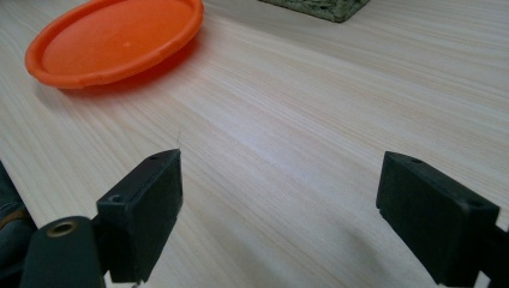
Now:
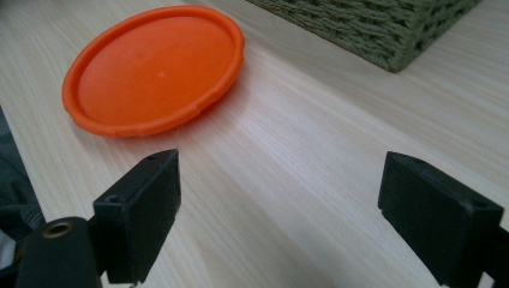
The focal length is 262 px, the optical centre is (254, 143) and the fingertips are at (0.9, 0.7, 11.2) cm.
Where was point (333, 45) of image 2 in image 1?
[285, 9]
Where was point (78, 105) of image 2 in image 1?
[42, 66]
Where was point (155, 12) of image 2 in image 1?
out of view
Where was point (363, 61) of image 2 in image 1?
[312, 18]
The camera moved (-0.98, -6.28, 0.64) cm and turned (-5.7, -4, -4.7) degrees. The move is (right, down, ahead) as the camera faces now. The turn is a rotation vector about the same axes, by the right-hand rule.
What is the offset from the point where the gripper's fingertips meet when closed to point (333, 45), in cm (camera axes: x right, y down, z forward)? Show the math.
In image 1: (285, 9)
Lens distortion: small
Without the rotation = (285, 9) rotated by (5.7, 4, 4.7) degrees = (319, -24)
Parallax in y = -24 - 45 = -69 px
Pixels from centre = -24 - 143 = -167 px
Depth = (focal length * move down - pixels from centre * move ahead) / parallax = (262 * (-6.28) - (-167) * 0.64) / (-69) = (-1645.36 - (-106.88)) / (-69) = -1538.48 / (-69) = 22.3 cm
Right of the camera ~ 6.8 cm
Down from the camera ~ -8.5 cm
Offset = (right, down, depth) - fingertips = (6.8, -8.5, 22.3) - (0.9, 0.7, 11.2) = (5.9, -9.2, 11.1) cm
Would the fingertips close on that exact spot? no
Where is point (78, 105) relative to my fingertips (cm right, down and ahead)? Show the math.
In image 1: (42, 66)
Lens distortion: small
Without the rotation = (42, 66) rotated by (5.7, 4, 4.7) degrees = (71, 25)
Parallax in y = 25 - 105 = -80 px
Pixels from centre = 25 - 143 = -118 px
Depth = (focal length * move down - pixels from centre * move ahead) / parallax = (262 * (-6.28) - (-118) * 0.64) / (-80) = (-1645.36 - (-75.52)) / (-80) = -1569.84 / (-80) = 19.6 cm
Right of the camera = (x - centre x) * depth / focal length = (78 - 254) * 19.6 / 262 = -13.2 cm
Down from the camera = (y - centre y) * depth / focal length = (105 - 143) * 19.6 / 262 = -2.8 cm
Offset = (right, down, depth) - fingertips = (-13.2, -2.8, 19.6) - (0.9, 0.7, 11.2) = (-14.1, -3.5, 8.4) cm
Would the fingertips close on that exact spot? no
